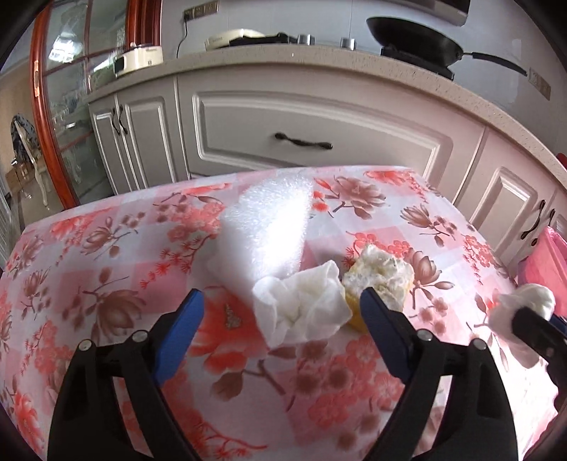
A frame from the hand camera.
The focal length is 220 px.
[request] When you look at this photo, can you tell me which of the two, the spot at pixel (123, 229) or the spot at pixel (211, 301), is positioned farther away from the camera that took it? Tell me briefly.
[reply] The spot at pixel (123, 229) sits farther back.
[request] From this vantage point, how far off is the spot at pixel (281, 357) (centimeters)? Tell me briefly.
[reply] The depth is 13.0 cm.
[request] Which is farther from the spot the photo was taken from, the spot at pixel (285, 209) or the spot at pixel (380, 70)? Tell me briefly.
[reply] The spot at pixel (380, 70).
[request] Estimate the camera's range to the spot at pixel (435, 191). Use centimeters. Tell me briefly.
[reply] About 31.4 cm from the camera.
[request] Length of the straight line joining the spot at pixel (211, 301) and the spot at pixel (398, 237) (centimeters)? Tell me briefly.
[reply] They're about 20.2 cm apart.
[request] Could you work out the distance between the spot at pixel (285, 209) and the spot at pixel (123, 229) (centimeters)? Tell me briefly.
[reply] Estimated: 20.9 cm.
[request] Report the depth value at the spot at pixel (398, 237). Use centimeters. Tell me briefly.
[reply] The spot at pixel (398, 237) sits about 22.2 cm away.
